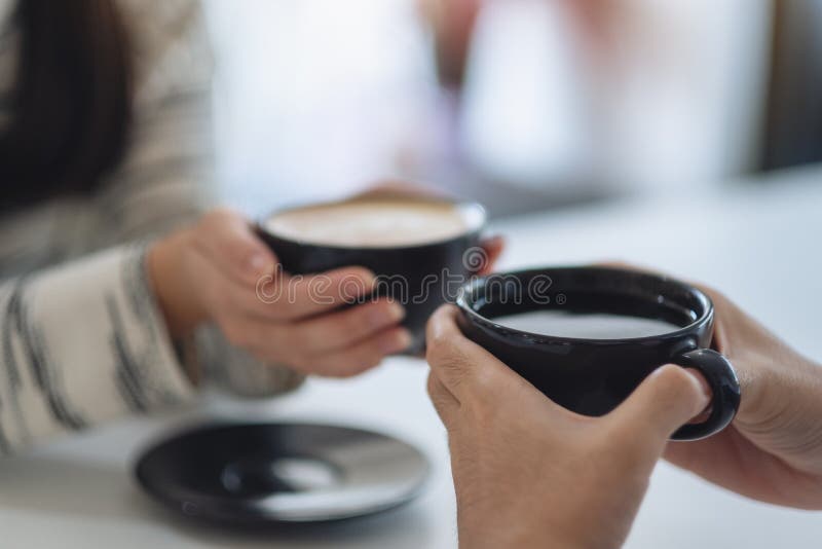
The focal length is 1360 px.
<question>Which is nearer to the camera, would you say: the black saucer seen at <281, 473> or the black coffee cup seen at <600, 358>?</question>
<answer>the black coffee cup</answer>
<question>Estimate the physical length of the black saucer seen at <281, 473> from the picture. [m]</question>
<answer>approx. 0.148 m</answer>
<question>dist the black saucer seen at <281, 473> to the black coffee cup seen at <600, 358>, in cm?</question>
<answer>approx. 24.0 cm</answer>
